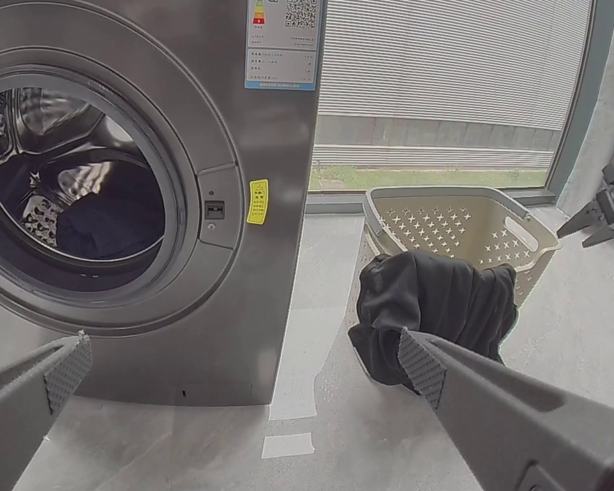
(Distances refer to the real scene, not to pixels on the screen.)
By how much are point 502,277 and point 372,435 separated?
0.38m

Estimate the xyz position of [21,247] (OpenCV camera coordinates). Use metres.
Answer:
(-0.421, 0.024, 0.390)

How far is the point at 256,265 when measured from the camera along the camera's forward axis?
1.348 ft

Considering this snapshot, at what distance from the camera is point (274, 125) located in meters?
0.30

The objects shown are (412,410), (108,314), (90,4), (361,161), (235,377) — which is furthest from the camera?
(361,161)

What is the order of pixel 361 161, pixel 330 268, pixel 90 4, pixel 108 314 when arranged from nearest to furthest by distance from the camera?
pixel 90 4, pixel 108 314, pixel 330 268, pixel 361 161

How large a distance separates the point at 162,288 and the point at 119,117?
0.772 ft

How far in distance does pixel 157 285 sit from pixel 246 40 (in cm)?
32.0

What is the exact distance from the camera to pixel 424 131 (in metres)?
1.28

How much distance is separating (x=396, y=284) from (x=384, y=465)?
0.37 m

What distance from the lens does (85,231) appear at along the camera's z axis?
472 millimetres

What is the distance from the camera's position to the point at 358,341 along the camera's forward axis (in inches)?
25.01

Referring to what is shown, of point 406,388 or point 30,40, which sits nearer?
point 30,40

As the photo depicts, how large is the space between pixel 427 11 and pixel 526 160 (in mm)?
944

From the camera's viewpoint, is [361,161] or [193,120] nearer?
[193,120]

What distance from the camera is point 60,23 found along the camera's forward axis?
0.20m

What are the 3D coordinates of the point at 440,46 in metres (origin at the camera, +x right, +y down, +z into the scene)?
(0.528, -0.702, 1.073)

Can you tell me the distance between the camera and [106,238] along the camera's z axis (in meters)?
0.48

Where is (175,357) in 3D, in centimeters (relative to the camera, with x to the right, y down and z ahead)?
(-20.2, 18.6, 50.6)

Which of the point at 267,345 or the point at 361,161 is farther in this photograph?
the point at 361,161

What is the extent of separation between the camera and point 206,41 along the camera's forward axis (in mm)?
243

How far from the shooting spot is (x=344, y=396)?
70.9 centimetres

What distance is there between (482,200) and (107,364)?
2.862 ft
